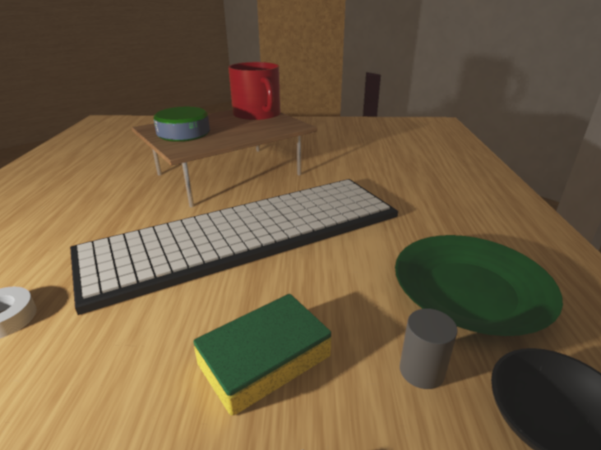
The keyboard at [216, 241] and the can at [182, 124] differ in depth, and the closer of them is the keyboard.
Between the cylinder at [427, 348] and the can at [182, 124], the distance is 48.1 centimetres.
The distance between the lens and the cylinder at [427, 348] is 32.2 centimetres.
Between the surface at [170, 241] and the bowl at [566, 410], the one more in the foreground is the bowl at [566, 410].
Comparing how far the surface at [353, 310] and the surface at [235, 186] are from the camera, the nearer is the surface at [353, 310].
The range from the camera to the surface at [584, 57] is 192.4 centimetres.
